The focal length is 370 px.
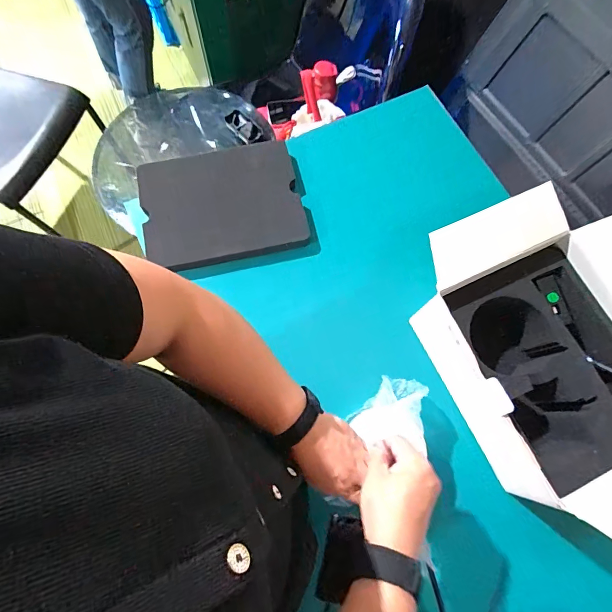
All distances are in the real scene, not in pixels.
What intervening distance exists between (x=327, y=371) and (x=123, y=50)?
1.362 m

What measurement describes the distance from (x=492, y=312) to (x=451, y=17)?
1.432 meters

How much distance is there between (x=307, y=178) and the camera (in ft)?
2.085

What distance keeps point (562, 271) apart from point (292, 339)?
386 mm

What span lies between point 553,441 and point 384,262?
0.339m

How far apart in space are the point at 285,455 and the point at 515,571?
1.213ft

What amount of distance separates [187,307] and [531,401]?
42.7cm

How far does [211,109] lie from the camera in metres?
0.964

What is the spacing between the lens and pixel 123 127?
100.7 centimetres

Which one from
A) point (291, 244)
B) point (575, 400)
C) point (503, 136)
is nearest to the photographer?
point (575, 400)

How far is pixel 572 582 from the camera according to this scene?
1.551 ft

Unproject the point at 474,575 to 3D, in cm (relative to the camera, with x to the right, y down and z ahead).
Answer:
(21.7, 34.7, 47.9)

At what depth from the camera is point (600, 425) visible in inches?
17.32

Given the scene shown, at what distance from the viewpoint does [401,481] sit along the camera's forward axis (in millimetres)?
336

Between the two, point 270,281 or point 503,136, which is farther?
point 503,136

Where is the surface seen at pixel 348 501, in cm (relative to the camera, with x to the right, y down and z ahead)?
(4.6, 21.2, 40.4)

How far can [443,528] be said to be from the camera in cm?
49.0

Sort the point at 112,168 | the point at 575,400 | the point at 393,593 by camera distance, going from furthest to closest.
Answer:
1. the point at 112,168
2. the point at 575,400
3. the point at 393,593

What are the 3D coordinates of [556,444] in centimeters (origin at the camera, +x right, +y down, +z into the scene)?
(30.0, 16.6, 44.5)

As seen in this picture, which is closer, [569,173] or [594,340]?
[594,340]

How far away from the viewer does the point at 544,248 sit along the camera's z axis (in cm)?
50.4

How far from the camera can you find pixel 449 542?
0.485 meters

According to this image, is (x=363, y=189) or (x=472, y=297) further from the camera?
(x=363, y=189)
